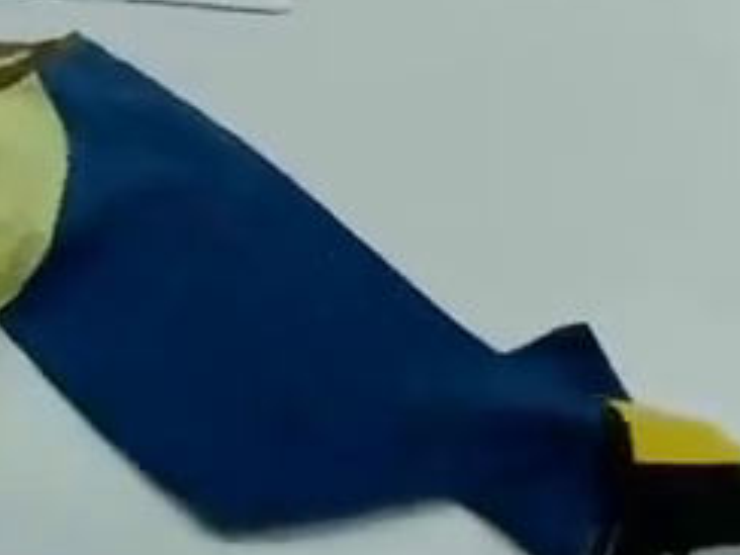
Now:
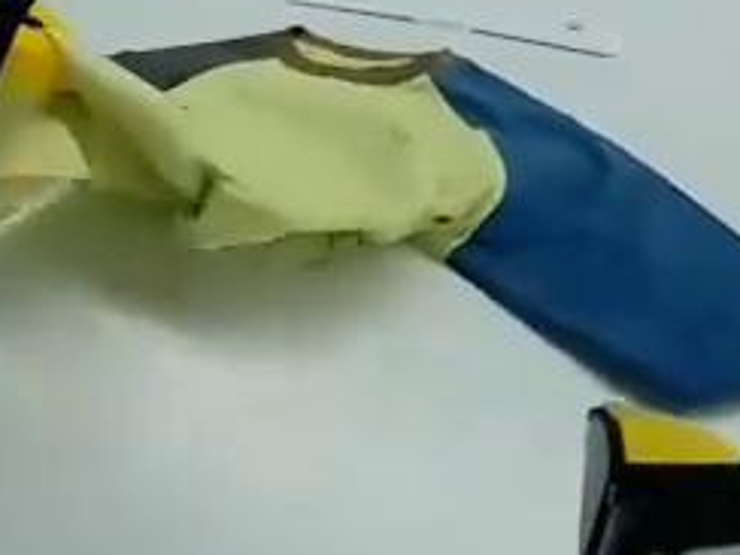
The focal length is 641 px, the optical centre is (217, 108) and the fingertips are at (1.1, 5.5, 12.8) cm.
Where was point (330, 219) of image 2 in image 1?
out of view
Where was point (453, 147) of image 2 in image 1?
[22, 175]
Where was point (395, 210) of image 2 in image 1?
out of view
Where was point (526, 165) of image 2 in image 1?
[99, 191]
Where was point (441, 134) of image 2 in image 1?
[18, 157]
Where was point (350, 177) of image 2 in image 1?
out of view
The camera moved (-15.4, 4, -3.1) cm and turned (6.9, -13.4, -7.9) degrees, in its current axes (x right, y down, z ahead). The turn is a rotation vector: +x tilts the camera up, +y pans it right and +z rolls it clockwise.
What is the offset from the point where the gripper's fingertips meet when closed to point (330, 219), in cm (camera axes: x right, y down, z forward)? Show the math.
Same point in image 1: out of view, so can't triangulate
Depth ≈ 27.2 cm
Right of the camera = (x − centre x) × depth ÷ focal length = (330 − 217) × 27.2 ÷ 641 = 4.8 cm
Down from the camera = (y − centre y) × depth ÷ focal length = (219 − 108) × 27.2 ÷ 641 = 4.7 cm
From the fingertips = (right, down, depth) − fingertips = (4.8, 4.7, 27.2) − (1.1, 5.5, 12.8) = (3.7, -0.8, 14.4) cm
Would the fingertips close on that exact spot? no
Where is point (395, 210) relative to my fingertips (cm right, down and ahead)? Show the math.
Same point in image 1: out of view, so can't triangulate
Depth ≈ 28.3 cm
Right of the camera ≈ 8.2 cm
Down from the camera ≈ 4.7 cm
From the fingertips = (right, down, depth) − fingertips = (8.2, 4.7, 28.3) − (1.1, 5.5, 12.8) = (7.1, -0.8, 15.5) cm
Would the fingertips close on that exact spot? no
